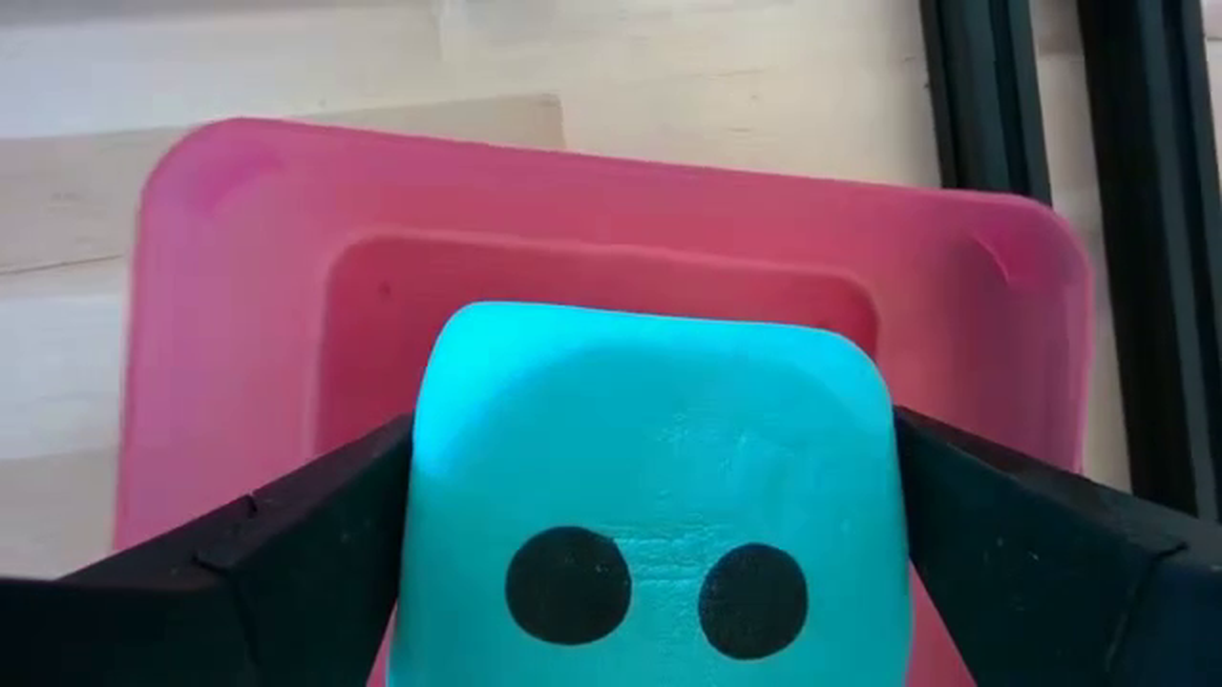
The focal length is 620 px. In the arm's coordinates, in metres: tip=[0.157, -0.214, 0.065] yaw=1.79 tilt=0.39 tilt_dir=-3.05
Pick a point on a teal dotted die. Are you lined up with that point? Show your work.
Teal dotted die: pixel (652, 497)
Where the gripper would land: (670, 447)
Error right in the image ≈ -0.006 m
Error up in the image ≈ -0.003 m
Image right, in the arm's axes = (cos(yaw), sin(yaw)) = (cos(1.79), sin(1.79)) = (-0.217, 0.976)
Image up, in the arm's axes = (-sin(yaw), cos(yaw)) = (-0.976, -0.217)
Move = error right × image right + error up × image up = -0.006 × (-0.217, 0.976) + (-0.003) × (-0.976, -0.217) = (0.004, -0.005) m
New position = tip + move = (0.157, -0.214) + (0.004, -0.005) = (0.161, -0.219) m
Distance to move = √(0.004² + (-0.005)²) = 0.006 m
Lined up (within 0.02 m)? 0.006 < 0.02, so yes
